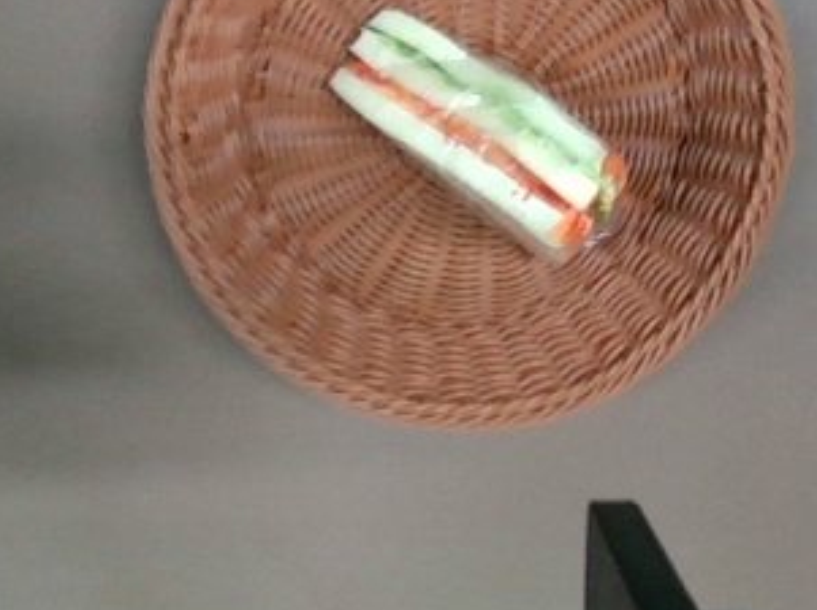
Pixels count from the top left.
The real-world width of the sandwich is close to 0.051 m.
